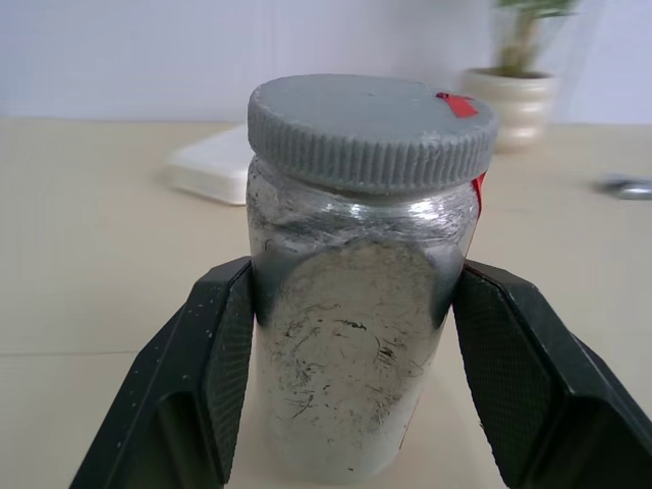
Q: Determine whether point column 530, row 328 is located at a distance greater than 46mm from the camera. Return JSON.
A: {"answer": true}
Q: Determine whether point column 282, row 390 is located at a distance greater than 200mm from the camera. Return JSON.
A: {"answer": false}
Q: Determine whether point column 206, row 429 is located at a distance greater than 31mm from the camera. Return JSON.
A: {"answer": true}
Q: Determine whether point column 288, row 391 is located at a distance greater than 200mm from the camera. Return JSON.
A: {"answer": false}
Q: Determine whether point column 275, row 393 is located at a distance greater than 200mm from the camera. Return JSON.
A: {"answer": false}
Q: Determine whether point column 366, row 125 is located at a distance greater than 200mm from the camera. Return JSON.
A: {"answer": false}
